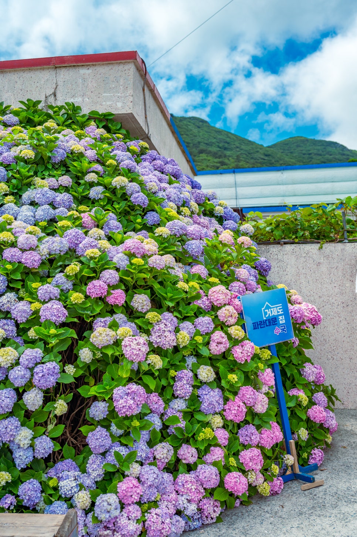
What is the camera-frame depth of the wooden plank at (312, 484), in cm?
216.0
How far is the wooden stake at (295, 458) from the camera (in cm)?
229.5
